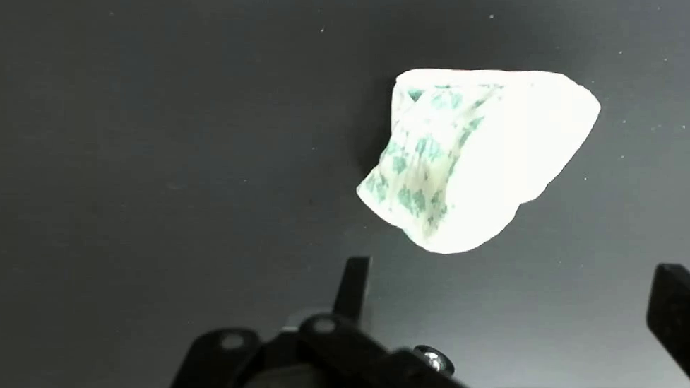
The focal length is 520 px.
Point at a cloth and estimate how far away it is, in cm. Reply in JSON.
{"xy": [490, 126], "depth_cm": 32.1}
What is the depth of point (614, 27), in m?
0.374
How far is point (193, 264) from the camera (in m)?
0.496
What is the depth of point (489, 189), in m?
0.340
